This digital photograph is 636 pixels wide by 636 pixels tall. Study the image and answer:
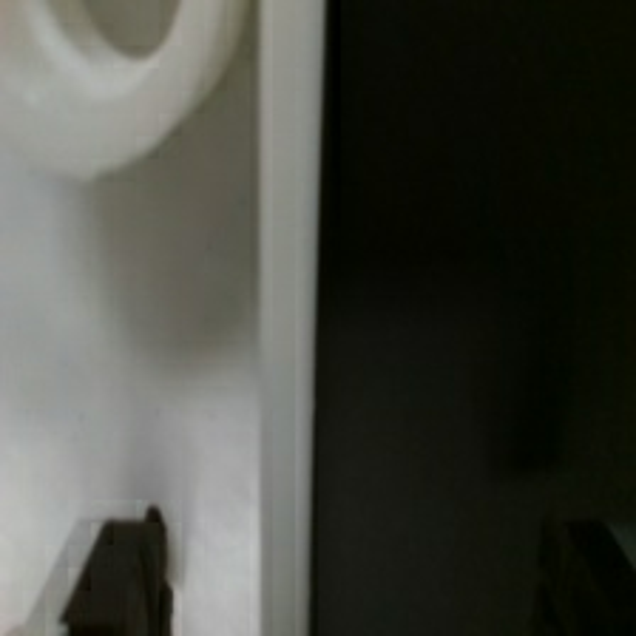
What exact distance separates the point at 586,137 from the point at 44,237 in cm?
9.4

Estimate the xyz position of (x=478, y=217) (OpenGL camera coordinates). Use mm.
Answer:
(28, 10, -81)

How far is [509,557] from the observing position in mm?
95

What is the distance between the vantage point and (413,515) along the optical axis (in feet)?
0.281

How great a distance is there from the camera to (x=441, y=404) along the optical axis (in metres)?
0.084

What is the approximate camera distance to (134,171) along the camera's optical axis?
0.075 m

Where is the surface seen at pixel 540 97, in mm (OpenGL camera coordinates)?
(37, 21, -77)

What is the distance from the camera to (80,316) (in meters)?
0.080

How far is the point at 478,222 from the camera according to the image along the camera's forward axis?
81mm

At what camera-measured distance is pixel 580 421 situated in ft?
0.297

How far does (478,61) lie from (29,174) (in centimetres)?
7.6

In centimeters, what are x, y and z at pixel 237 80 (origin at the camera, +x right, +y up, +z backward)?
(-1.4, 2.1, -7.3)

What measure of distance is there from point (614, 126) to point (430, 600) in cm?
6.1

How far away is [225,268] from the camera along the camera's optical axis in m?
0.080

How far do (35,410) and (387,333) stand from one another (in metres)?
0.065

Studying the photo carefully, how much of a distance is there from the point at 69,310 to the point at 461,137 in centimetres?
7.1

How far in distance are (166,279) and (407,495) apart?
50 millimetres

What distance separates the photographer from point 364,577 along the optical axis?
3.42 inches
